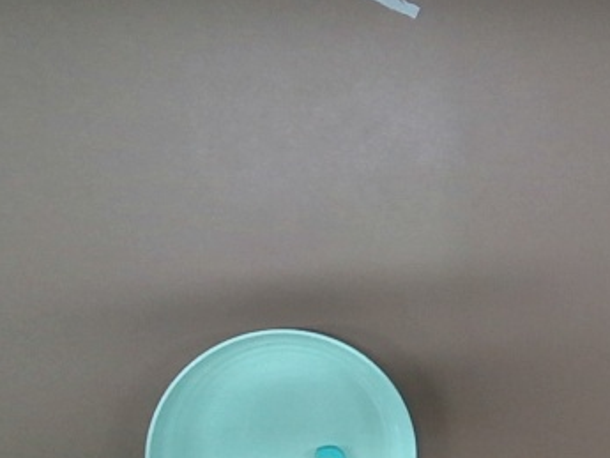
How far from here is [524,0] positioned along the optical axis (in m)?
0.509

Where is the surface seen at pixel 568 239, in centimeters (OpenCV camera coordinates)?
(20.5, 0.8, 51.4)

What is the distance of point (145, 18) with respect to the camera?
52.4cm

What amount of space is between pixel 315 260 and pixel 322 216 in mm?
34

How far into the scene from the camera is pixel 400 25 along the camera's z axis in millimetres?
515

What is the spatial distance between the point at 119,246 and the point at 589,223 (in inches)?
14.15

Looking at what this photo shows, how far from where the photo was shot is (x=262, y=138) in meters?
0.524

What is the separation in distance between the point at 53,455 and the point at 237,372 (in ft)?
0.505

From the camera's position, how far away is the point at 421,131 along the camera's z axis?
51.7cm

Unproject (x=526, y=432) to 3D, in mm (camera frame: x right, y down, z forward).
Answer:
(175, 162, 522)

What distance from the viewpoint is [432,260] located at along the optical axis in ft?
1.708

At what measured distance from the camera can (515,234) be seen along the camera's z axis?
1.694 ft

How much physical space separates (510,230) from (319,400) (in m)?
0.197

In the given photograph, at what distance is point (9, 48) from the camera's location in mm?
530

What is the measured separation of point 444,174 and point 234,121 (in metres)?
0.162

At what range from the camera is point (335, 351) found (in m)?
0.513

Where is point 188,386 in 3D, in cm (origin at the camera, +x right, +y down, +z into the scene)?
(-8.5, 11.7, 51.9)

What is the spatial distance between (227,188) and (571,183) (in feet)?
0.866
